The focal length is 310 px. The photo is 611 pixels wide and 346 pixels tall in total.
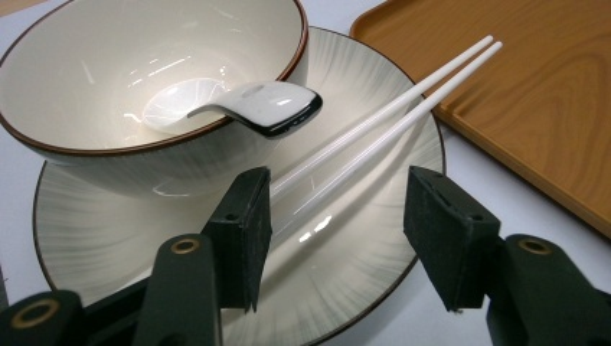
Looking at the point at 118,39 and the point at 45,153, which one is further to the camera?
the point at 118,39

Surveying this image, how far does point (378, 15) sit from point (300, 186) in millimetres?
151

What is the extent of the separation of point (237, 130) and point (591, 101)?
206 mm

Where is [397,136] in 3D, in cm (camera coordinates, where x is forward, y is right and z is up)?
(15.7, 4.6, 1.9)

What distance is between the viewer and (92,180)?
105mm

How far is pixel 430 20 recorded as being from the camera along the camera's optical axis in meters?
0.229

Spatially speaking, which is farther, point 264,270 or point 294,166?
point 294,166

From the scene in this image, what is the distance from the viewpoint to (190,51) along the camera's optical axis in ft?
0.539

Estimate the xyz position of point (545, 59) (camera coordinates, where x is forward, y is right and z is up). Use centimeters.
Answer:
(20.1, 15.5, 7.4)

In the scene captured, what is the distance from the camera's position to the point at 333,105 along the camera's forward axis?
18.2 cm

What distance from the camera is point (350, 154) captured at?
0.165 m

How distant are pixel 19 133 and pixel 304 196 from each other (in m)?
0.108

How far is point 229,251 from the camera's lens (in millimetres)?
70

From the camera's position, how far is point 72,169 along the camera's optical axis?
9.8cm

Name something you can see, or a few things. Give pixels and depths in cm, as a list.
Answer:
- tray [548, 108]: 17.9 cm
- white spoon [252, 104]: 7.6 cm
- bowl [108, 80]: 14.3 cm
- plate [108, 238]: 14.2 cm
- chopsticks [376, 117]: 16.1 cm

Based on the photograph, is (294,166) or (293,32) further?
(294,166)

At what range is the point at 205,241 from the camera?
0.221 feet

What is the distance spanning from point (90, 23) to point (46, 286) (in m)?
0.121
